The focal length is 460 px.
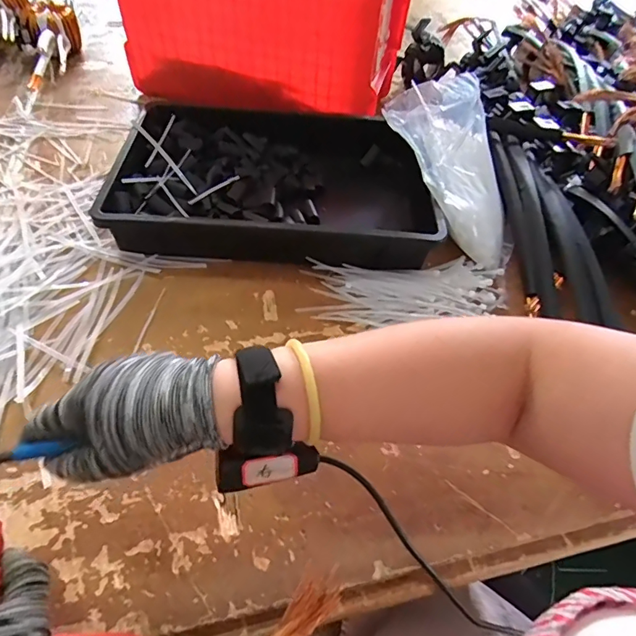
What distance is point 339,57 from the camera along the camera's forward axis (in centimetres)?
62.0

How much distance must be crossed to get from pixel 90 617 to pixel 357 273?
378 mm

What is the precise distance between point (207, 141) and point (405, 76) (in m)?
0.401

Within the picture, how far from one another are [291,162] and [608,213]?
0.379 meters

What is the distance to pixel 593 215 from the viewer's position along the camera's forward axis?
1.705 feet

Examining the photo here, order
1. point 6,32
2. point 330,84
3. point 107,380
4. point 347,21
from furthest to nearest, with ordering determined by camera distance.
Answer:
point 6,32
point 330,84
point 347,21
point 107,380

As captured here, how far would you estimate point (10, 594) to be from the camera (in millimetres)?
265

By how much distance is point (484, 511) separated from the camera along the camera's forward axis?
0.373 m

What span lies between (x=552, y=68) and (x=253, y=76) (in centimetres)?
44.5

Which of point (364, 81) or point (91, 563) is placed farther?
point (364, 81)

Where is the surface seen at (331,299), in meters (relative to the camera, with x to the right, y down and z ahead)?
(0.015, -0.020, 0.497)

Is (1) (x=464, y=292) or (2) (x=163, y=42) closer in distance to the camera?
(1) (x=464, y=292)

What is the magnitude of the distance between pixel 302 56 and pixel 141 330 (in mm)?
438

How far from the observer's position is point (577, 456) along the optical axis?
278mm

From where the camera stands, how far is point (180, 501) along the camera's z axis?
0.363 metres

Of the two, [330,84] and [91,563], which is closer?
[91,563]

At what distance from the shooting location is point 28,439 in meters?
0.293

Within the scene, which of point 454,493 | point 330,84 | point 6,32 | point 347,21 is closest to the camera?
point 454,493

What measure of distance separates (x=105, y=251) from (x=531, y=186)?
1.621 feet

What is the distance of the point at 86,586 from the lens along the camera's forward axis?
0.321 meters

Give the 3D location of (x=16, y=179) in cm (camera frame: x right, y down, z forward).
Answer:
(-38.2, -17.5, 58.4)

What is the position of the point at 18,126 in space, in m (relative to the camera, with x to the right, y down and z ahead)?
(-0.422, -0.270, 0.650)

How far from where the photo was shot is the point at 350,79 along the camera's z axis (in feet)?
2.087
